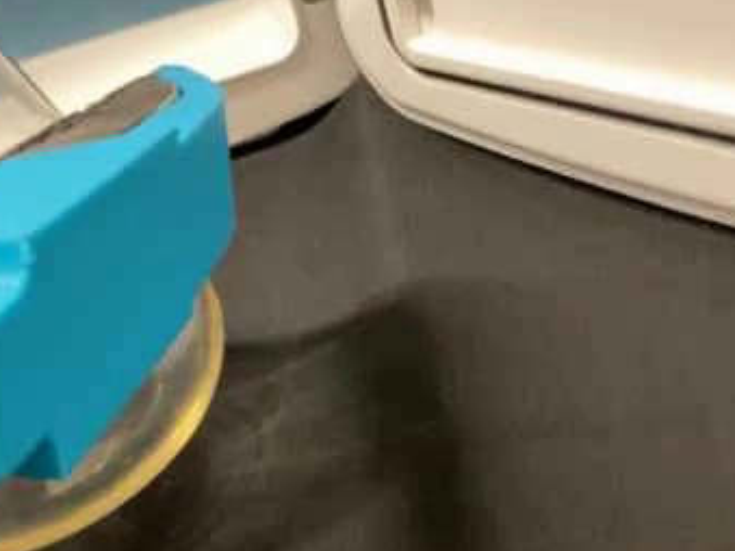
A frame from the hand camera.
Taking 0.5 m as the threshold, is the spot at (x=658, y=445) beyond it from the camera?
no

Which object has the greater depth, the spot at (x=291, y=68) or the spot at (x=608, y=437)?
the spot at (x=291, y=68)

Distance from the spot at (x=608, y=437) to the spot at (x=315, y=458)?
0.066 m

Quick one: depth of the spot at (x=634, y=500)?
0.188 m

distance the spot at (x=343, y=404) and the spot at (x=634, y=500)
0.075 m

How much distance lies between the spot at (x=291, y=68) and the spot at (x=658, y=445), point to point?
0.205 m

Tell me the distance from the viewpoint to the spot at (x=315, y=458).
0.219 m

What distance is the spot at (x=343, y=404) from the camera at?
0.232 m

